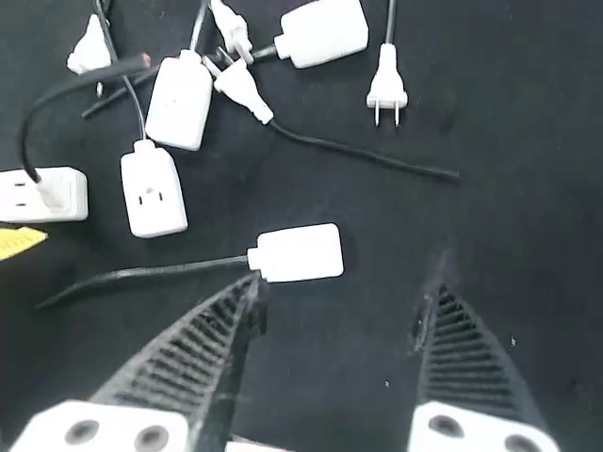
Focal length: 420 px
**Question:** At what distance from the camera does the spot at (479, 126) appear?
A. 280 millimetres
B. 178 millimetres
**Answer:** A.

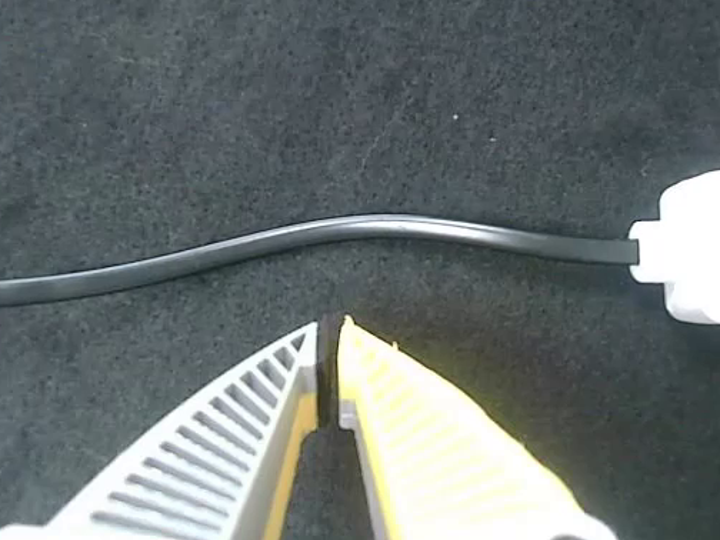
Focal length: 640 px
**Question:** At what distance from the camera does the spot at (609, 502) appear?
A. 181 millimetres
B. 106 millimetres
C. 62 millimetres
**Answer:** B.

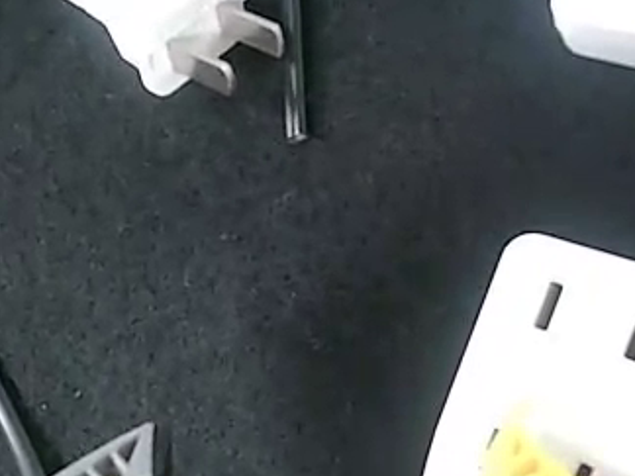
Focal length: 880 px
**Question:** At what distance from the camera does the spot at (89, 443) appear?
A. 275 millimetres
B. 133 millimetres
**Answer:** B.

